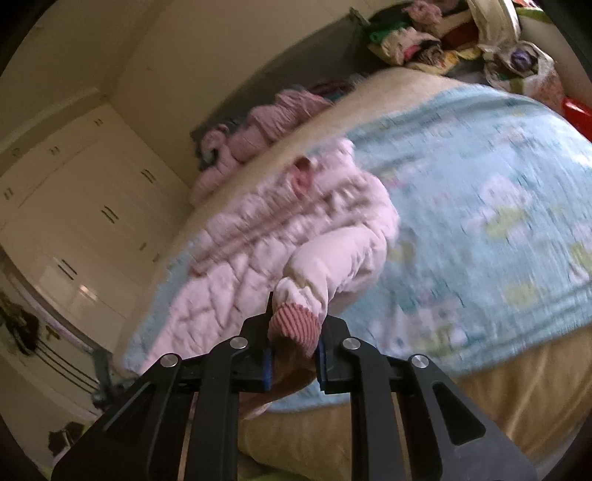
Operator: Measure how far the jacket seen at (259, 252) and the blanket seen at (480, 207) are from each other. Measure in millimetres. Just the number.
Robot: 379
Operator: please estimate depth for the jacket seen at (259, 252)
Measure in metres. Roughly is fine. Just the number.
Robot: 0.43
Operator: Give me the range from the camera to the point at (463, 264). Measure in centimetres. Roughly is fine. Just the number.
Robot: 19
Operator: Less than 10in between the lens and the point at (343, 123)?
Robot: No.
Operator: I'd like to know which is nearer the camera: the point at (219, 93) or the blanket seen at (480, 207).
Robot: blanket seen at (480, 207)
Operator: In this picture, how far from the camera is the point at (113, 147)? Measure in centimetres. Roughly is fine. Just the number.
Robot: 194
